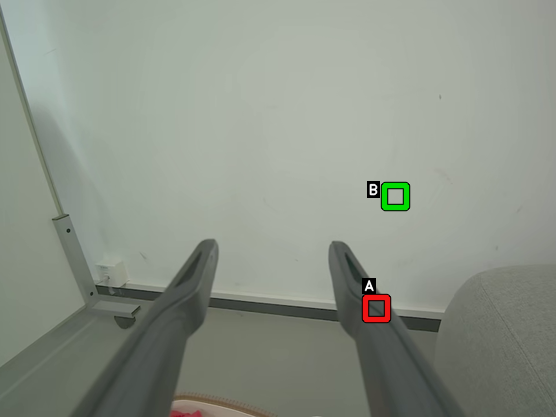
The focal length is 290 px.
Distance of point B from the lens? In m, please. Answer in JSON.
{"answer_m": 0.683}

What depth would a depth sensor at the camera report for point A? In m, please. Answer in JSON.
{"answer_m": 0.075}

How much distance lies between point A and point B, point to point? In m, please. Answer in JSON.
{"answer_m": 0.661}

